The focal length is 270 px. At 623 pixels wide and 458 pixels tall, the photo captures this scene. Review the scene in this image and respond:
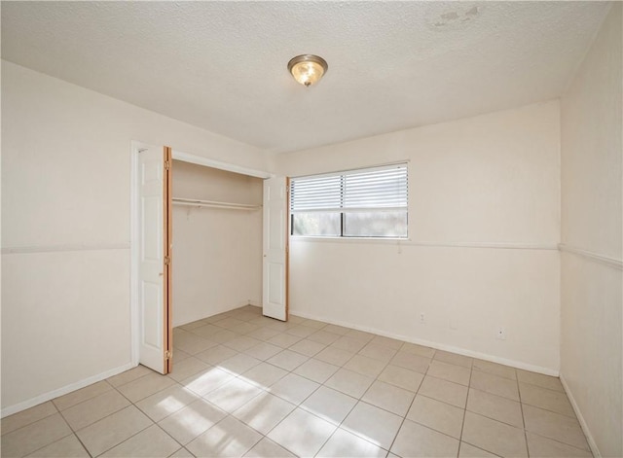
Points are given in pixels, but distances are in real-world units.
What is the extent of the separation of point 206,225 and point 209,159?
1160 mm

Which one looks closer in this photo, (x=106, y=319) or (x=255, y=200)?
(x=106, y=319)

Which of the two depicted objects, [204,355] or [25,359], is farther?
[204,355]

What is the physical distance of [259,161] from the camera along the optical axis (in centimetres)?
421

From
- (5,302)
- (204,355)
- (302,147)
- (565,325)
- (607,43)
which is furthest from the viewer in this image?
(302,147)

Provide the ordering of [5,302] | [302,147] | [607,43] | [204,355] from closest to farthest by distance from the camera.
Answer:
[607,43] < [5,302] < [204,355] < [302,147]

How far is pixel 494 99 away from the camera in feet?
8.35

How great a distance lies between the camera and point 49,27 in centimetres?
168

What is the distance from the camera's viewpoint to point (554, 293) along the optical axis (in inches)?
100

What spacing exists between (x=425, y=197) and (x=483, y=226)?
66cm

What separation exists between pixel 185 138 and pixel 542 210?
383 cm

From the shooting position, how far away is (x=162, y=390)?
7.57ft

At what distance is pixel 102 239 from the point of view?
249 cm

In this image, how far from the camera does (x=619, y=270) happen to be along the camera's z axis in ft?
4.62

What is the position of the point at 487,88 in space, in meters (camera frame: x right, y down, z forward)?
(1.51, -1.22, 2.34)

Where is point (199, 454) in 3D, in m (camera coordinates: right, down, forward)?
(-0.68, 1.38, 1.66)

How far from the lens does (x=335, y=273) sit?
3.92 meters

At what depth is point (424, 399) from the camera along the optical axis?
7.23 ft

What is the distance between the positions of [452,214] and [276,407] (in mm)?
2577

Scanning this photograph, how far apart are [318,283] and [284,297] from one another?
1.78ft

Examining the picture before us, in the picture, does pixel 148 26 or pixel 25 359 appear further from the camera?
pixel 25 359

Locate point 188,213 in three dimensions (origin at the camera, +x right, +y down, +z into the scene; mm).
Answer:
(-1766, -223, 3904)

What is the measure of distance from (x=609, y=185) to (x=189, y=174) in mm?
4230
